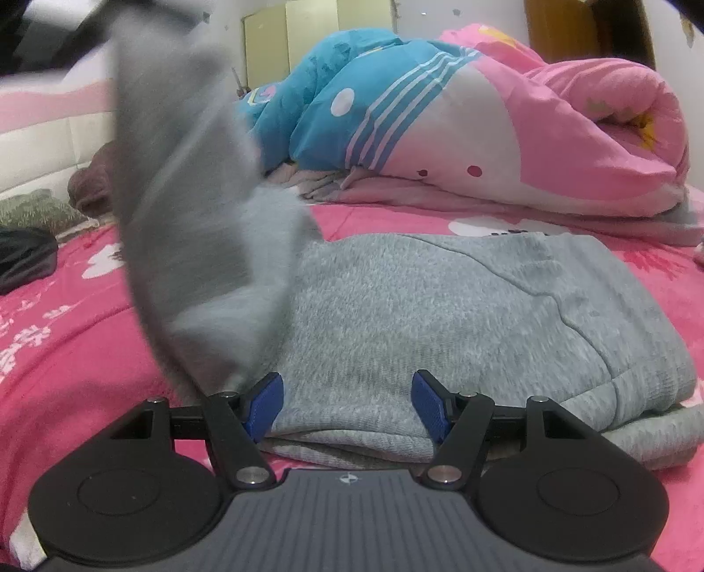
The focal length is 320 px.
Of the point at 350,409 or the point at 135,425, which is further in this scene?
the point at 350,409

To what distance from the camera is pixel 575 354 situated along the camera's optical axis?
125mm

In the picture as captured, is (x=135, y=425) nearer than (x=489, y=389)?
Yes

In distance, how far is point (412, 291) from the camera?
0.744ft

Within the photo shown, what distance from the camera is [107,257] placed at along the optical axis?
46.3cm

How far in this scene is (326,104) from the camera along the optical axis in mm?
533

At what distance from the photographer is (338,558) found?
0.036 meters

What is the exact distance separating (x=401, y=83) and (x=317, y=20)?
2.006 metres

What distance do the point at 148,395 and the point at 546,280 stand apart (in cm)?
26.9

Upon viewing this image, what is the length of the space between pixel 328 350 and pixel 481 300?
10.7cm

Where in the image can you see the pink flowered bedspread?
(66, 333)

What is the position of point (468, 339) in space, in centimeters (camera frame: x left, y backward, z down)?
(-6.7, -17.3, 2.2)

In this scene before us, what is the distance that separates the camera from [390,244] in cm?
28.4

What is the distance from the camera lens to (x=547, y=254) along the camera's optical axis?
0.212 meters

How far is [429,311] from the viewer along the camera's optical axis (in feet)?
0.678

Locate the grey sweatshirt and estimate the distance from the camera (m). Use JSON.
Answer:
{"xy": [461, 317], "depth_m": 0.187}

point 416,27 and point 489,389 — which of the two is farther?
point 416,27

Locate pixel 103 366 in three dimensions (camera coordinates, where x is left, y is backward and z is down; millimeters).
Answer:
(186, -195, 50)

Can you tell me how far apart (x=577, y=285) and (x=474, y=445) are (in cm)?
15.9
